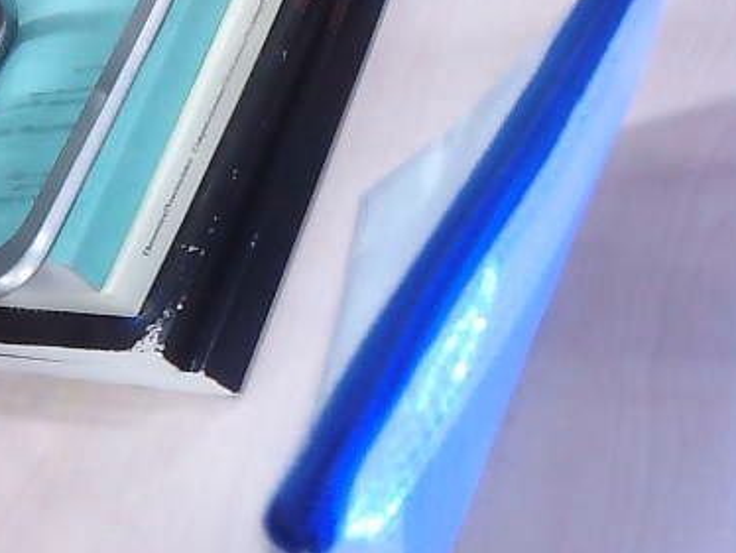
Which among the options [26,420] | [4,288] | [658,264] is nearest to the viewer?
[658,264]

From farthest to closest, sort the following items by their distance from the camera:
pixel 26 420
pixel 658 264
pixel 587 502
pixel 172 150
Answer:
pixel 26 420 > pixel 172 150 > pixel 658 264 > pixel 587 502

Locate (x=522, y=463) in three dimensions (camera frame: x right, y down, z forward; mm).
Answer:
(60, 73, 350)

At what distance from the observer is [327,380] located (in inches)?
16.18

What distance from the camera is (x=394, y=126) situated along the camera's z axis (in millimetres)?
485

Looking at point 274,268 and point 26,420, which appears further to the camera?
point 26,420

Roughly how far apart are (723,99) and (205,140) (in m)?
0.252

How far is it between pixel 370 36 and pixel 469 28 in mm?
65

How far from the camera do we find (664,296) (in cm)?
35.7

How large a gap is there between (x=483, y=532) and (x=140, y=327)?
18.7 centimetres

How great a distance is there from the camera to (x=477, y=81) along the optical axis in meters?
0.471

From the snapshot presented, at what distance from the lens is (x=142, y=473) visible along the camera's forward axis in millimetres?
445

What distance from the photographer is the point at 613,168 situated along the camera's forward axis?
40.0 centimetres

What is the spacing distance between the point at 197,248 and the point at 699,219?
232mm

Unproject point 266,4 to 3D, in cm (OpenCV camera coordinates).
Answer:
(-5.8, -15.5, 50.3)

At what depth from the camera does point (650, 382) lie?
1.120ft

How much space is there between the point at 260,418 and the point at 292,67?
7.68 inches

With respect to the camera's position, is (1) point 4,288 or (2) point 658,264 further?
(1) point 4,288

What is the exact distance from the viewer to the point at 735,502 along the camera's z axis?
0.307 metres

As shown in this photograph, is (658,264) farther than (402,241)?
No

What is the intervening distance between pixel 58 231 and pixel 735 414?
0.296m

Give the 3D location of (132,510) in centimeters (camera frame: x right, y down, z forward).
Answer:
(-11.3, 11.3, 43.5)

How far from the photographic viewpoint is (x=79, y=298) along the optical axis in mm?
432
